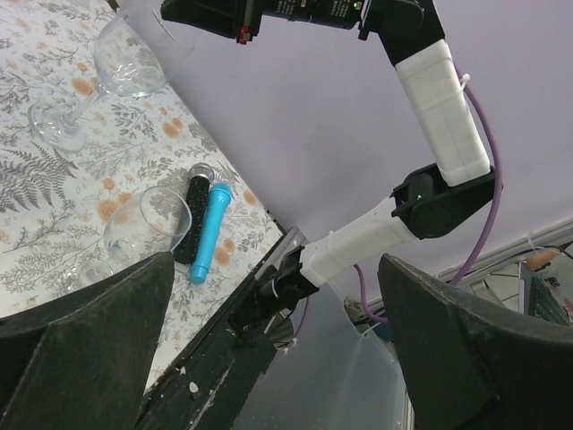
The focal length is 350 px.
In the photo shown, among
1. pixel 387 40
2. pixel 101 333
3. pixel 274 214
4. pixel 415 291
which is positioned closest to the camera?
pixel 101 333

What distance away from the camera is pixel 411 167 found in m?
0.773

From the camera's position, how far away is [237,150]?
89.6 cm

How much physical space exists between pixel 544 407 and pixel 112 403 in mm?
100

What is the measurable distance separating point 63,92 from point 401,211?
0.592 m

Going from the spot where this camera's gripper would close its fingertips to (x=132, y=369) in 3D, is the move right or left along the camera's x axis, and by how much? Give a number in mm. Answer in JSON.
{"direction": "left", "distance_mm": 44}

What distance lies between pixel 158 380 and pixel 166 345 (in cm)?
4.9

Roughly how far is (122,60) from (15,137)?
25.8 cm

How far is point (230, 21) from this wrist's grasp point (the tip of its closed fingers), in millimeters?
319

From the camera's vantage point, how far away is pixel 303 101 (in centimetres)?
79.2

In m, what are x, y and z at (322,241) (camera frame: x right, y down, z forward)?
(0.074, 0.039, 0.600)

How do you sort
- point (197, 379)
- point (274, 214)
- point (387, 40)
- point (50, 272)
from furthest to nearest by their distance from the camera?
point (274, 214), point (197, 379), point (50, 272), point (387, 40)

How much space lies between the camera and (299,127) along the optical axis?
82.0 cm

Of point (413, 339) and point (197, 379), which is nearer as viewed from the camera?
point (413, 339)

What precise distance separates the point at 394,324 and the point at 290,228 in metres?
0.818

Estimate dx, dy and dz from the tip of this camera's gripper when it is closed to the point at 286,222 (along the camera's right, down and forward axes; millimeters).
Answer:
(19, -6, 807)

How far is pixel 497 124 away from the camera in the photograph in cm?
67.9

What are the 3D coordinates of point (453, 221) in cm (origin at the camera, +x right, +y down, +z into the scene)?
(23.1, 0.5, 46.4)

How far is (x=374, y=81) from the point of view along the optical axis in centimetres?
71.7

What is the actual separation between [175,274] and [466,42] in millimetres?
658

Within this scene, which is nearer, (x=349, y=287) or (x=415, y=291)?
(x=415, y=291)

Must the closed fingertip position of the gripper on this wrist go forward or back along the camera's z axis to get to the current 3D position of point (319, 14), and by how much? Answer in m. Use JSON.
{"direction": "forward", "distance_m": 0.203}

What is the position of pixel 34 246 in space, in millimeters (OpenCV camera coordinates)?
(-314, 36, 444)

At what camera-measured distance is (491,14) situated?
59.9 centimetres

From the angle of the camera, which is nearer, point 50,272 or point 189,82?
point 50,272

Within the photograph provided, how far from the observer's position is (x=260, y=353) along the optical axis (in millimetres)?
638

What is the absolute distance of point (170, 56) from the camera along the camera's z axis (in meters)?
0.374
